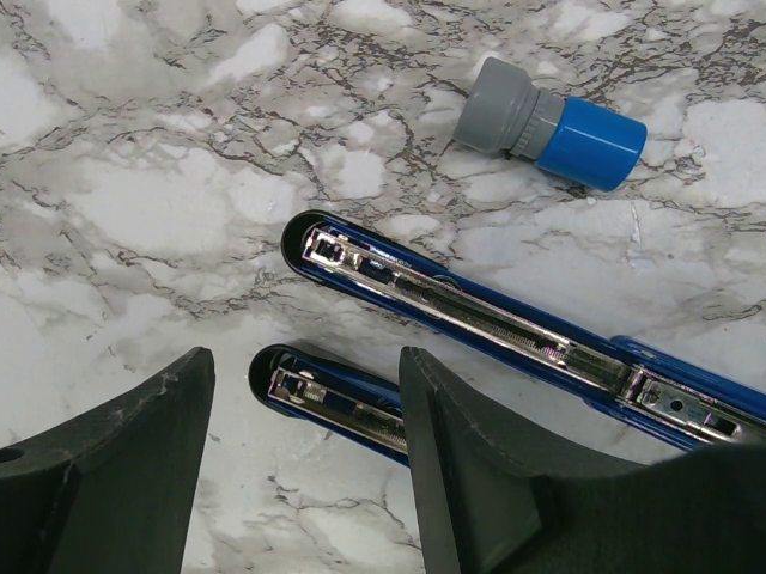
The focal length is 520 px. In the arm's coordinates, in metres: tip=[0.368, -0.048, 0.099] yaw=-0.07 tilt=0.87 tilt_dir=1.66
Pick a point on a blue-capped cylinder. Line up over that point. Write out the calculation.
Blue-capped cylinder: at (581, 140)
Spot straight below the gripper: (350, 332)
Error right in the image ~ 0.088 m
Error up in the image ~ 0.073 m
Image right, in the arm's axes = (cos(yaw), sin(yaw)) = (cos(-0.07), sin(-0.07)) = (0.998, -0.070)
Image up, in the arm's axes = (-sin(yaw), cos(yaw)) = (0.070, 0.998)
Move = error right * image right + error up * image up = 0.088 * (0.998, -0.070) + 0.073 * (0.070, 0.998) = (0.093, 0.067) m
Target = tip + move = (0.368, -0.048) + (0.093, 0.067) = (0.461, 0.019) m
Length of the move = sqrt(0.093**2 + 0.067**2) = 0.115 m
Lined up to begin with (within 0.02 m)? 0.115 >= 0.02, so no
